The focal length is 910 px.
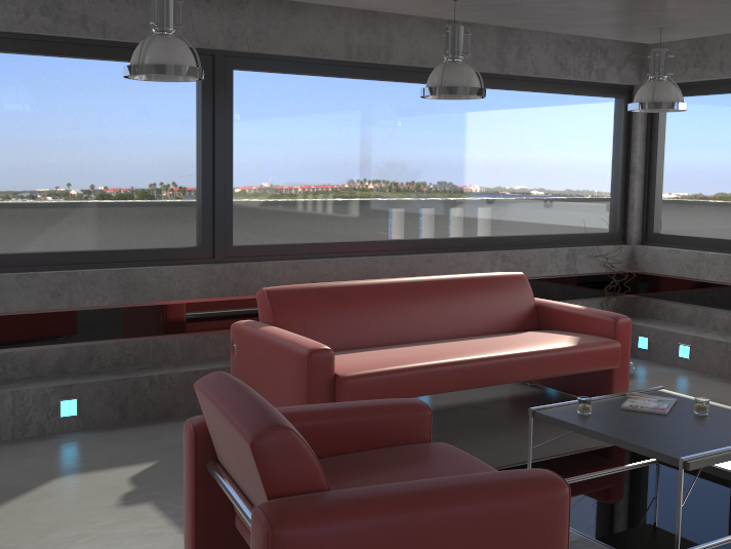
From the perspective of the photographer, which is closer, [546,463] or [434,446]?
[434,446]

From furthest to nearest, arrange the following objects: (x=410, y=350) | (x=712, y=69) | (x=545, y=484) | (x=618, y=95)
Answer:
(x=618, y=95), (x=712, y=69), (x=410, y=350), (x=545, y=484)

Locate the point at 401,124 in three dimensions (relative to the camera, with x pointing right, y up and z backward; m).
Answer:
(0.29, 1.20, -7.29)

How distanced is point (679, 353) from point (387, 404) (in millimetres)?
4781

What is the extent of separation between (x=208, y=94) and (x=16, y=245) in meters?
1.66

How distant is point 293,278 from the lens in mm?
6729

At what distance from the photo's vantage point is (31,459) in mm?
5076

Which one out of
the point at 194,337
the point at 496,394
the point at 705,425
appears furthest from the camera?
the point at 496,394

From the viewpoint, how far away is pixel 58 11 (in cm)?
561

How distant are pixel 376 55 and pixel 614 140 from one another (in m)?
2.86

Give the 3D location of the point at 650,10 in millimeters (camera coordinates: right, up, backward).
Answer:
(1749, 1619, -5620)

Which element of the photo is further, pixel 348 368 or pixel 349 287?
pixel 349 287

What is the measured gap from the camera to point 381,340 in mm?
6116

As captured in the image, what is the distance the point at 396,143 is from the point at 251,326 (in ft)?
7.72

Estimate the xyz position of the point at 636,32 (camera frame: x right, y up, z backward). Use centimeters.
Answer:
(192, 172, -650)

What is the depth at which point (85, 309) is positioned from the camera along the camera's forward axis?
591cm

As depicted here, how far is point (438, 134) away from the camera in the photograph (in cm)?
750

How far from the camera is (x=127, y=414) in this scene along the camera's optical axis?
19.0ft

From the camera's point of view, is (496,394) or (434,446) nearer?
(434,446)

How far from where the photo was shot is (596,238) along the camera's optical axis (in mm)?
8548

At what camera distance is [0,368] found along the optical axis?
565cm

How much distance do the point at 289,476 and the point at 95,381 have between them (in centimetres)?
326

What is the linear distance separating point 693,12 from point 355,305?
9.22ft
